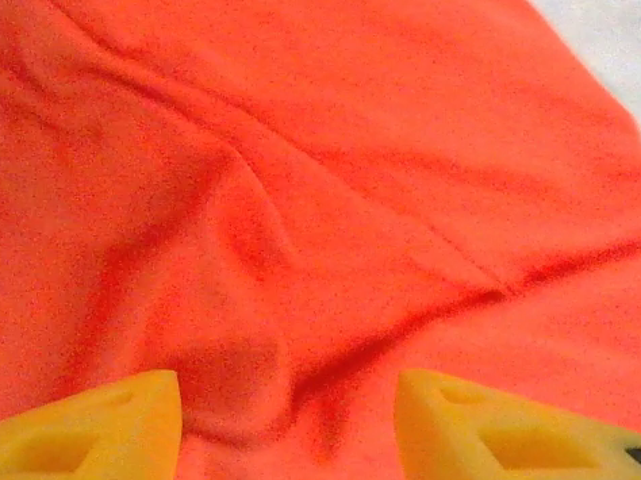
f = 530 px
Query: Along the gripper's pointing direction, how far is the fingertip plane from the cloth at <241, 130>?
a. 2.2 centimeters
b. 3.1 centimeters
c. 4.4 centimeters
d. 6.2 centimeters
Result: d. 6.2 centimeters
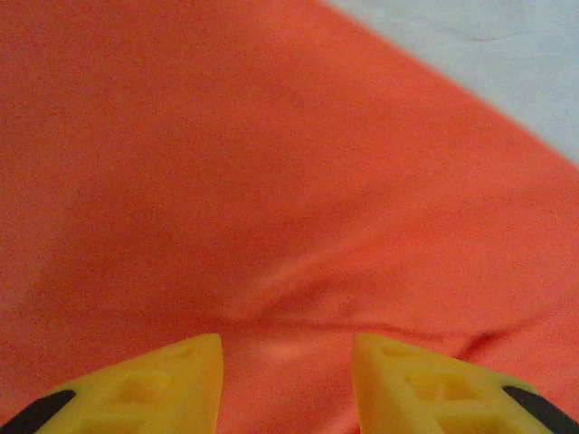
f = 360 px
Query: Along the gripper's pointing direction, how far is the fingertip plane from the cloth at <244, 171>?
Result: 2.7 centimeters
